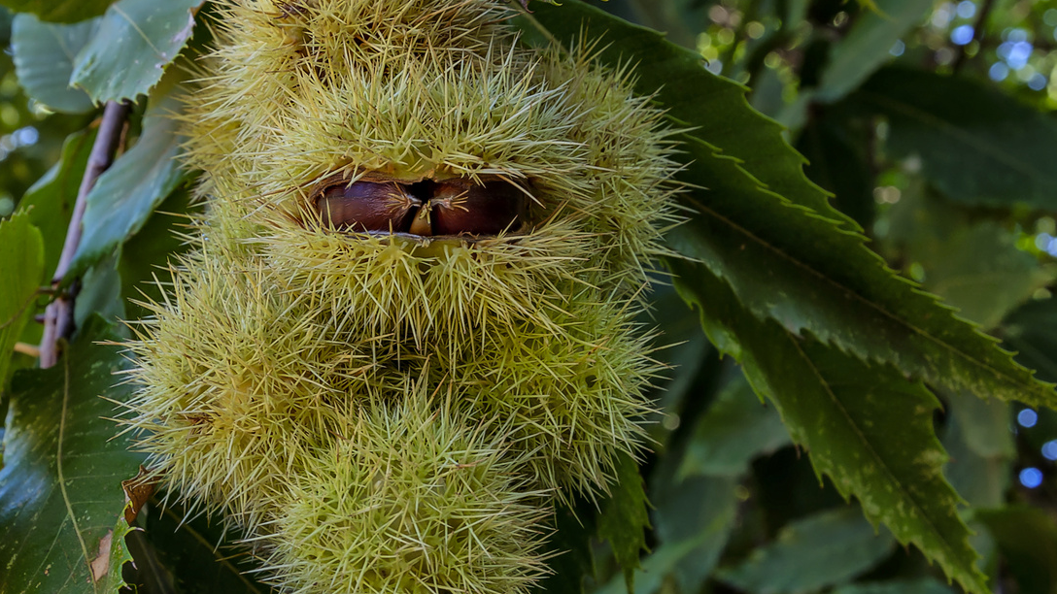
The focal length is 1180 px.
In terms of depth, which comes first from the camera: the brown chestnut nut @ 476,206 or the large green leaf @ 790,225?
The brown chestnut nut.

Depth to the thin twig @ 75,233, please.
32.3 centimeters.

